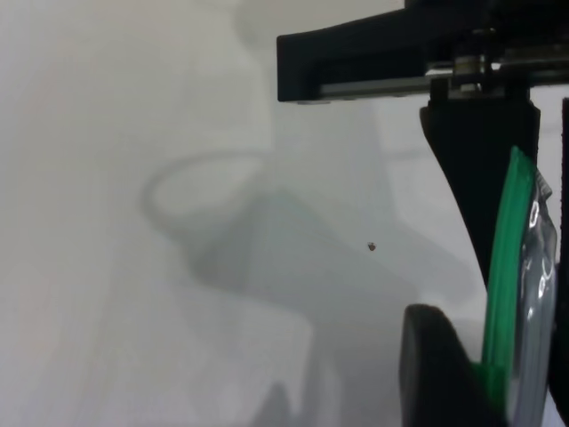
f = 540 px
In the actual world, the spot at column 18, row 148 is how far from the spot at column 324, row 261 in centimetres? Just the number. 16.4
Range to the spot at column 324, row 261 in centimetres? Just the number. 27.7
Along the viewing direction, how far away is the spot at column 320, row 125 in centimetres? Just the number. 30.8
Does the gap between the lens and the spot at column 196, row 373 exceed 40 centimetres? No.
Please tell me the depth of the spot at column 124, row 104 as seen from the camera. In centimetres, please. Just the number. 29.4
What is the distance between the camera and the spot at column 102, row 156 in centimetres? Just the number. 28.0
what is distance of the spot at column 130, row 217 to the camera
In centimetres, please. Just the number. 27.0
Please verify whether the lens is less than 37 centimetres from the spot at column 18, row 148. Yes.
